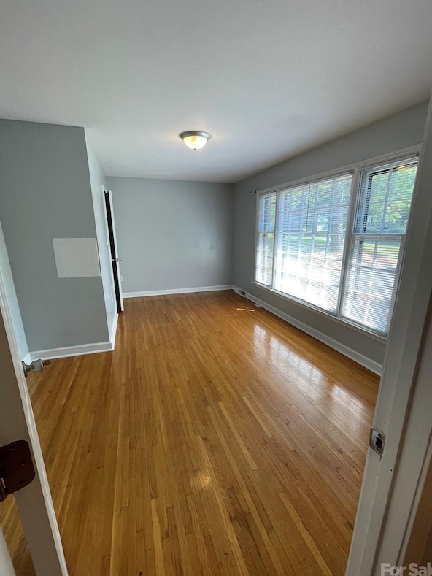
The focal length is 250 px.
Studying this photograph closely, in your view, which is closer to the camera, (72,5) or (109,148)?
(72,5)

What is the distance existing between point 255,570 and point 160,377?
1681mm

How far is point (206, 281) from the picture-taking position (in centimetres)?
602

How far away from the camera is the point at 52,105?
212cm

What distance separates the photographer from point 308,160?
131 inches

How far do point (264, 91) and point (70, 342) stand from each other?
317 centimetres

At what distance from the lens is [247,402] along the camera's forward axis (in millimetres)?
2140

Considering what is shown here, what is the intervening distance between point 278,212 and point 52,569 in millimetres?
4198

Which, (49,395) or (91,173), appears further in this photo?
(91,173)

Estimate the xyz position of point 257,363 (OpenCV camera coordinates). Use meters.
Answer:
(0.48, 0.85, 2.78)

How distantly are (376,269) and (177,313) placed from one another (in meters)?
3.11

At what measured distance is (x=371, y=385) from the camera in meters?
2.34

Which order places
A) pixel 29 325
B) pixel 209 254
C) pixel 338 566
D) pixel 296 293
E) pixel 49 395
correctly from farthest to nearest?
pixel 209 254 → pixel 296 293 → pixel 29 325 → pixel 49 395 → pixel 338 566

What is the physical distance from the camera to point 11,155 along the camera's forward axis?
2454 mm

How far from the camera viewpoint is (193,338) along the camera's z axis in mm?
3459

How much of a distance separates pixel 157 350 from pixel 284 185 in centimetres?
303

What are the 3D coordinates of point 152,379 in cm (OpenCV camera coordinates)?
(-64, 93, 251)

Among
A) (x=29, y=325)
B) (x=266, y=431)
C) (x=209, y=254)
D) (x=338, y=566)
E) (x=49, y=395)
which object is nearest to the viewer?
(x=338, y=566)

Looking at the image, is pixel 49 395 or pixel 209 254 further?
pixel 209 254

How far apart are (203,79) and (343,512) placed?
2.77m

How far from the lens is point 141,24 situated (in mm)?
1301

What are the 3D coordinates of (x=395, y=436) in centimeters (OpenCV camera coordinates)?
(41, 34, 54)

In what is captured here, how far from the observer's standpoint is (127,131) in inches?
106
